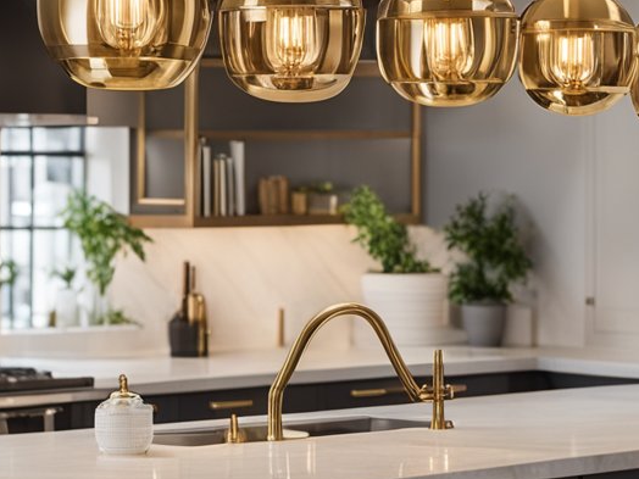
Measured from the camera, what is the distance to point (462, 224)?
753 centimetres

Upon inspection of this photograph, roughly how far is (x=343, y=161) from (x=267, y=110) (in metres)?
0.55

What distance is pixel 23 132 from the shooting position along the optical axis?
22.3ft

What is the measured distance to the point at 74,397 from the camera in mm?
5593

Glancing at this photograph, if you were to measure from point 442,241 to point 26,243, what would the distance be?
78.9 inches

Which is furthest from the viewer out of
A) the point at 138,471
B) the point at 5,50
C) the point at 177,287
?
the point at 177,287

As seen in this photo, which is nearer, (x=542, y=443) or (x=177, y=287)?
(x=542, y=443)

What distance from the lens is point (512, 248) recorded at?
7.38 metres

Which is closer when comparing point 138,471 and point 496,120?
point 138,471

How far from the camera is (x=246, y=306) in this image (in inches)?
285

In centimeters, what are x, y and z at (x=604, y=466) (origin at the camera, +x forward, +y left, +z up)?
(365, -58, -46)

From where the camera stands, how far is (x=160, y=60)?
135 inches

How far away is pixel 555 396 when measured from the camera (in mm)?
5016

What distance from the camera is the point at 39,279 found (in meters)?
6.79

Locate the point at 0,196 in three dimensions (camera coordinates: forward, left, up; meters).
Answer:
(6.66, 1.21, 0.16)

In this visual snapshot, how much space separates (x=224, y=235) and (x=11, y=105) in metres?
1.59

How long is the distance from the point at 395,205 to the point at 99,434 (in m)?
4.20

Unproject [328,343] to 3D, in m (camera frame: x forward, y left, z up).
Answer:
(7.33, -0.04, -0.43)

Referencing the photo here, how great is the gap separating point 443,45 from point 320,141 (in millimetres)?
3438

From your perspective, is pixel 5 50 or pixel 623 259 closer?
pixel 5 50

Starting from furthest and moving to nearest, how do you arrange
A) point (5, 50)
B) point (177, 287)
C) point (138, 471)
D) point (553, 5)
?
point (177, 287) → point (5, 50) → point (553, 5) → point (138, 471)

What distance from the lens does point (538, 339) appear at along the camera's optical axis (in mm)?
7505

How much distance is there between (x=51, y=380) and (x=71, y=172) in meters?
1.50
